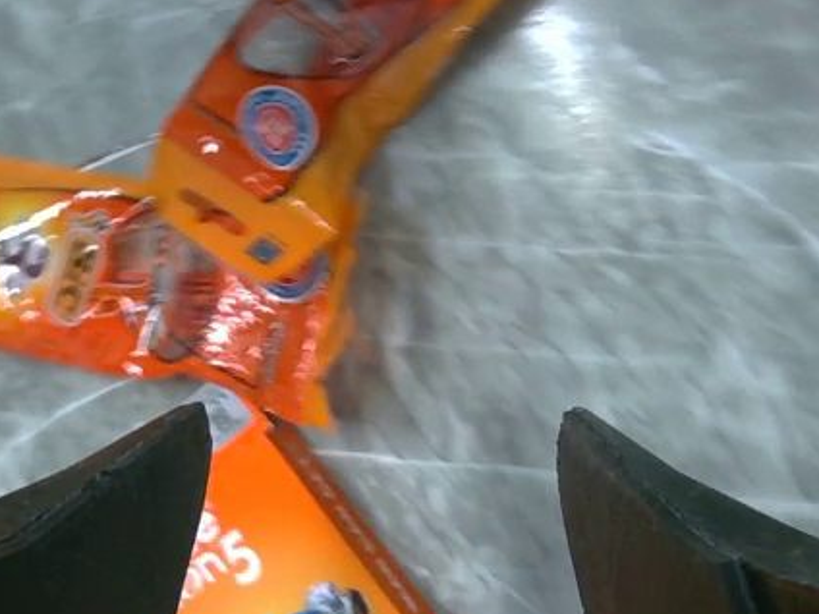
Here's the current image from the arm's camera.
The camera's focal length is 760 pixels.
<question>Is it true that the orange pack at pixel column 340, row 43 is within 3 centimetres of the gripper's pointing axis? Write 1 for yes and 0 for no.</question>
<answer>1</answer>
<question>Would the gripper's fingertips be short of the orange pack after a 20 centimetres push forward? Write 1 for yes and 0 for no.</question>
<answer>0</answer>
